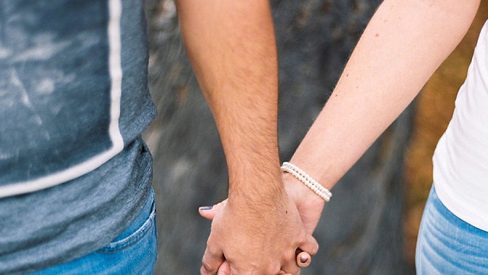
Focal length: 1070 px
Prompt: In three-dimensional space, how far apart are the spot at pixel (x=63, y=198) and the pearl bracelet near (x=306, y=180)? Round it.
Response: 27 cm.

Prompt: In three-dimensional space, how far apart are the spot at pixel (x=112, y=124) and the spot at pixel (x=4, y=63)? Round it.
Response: 11 cm.

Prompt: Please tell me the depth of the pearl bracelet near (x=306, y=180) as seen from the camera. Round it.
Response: 106 cm.

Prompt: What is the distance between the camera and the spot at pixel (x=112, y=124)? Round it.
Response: 90 cm.

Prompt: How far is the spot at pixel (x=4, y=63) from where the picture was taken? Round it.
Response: 83 cm.

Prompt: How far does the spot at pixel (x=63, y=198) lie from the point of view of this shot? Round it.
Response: 89 cm.

